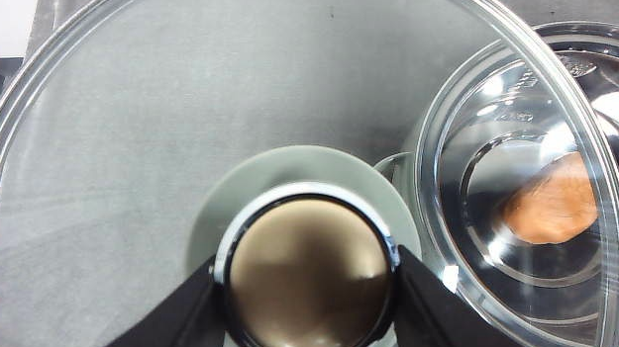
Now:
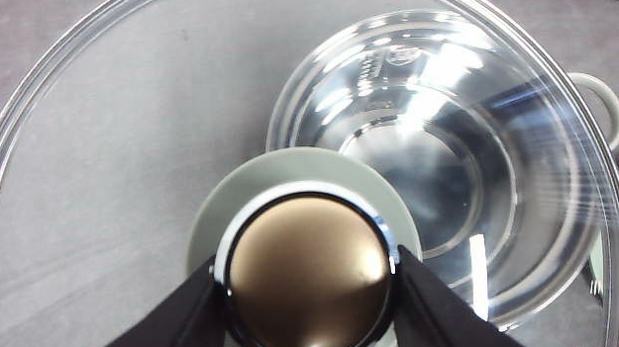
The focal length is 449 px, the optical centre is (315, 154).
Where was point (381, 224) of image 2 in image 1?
moved
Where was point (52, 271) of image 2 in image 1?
[173, 211]
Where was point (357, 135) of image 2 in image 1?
[496, 143]
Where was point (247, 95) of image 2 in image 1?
[383, 82]
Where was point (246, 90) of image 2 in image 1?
[382, 77]
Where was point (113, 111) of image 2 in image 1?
[252, 73]
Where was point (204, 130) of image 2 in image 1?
[334, 109]
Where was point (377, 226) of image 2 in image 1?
moved
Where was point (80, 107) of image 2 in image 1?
[223, 64]
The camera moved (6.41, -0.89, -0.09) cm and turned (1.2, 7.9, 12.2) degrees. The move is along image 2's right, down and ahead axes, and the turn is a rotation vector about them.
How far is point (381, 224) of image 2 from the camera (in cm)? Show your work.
Same point in image 1: it moved, so can't triangulate
Depth by eye: about 10.7 cm
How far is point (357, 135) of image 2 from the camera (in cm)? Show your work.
Same point in image 1: (496, 143)
Lens distortion: small
Corrected for the turn = (496, 143) rotated by (-1.2, -7.9, -12.2) degrees = (423, 123)
Disparity in x = 423 - 357 = 66 px
Pixels from centre = 423 - 315 = 108 px
Depth = (focal length * move right - pixels from centre * move ahead) / disparity = (449 * 6.41 - 108 * (-0.09)) / 66 = (2878.09 - (-9.72)) / 66 = 2887.81 / 66 = 43.8 cm
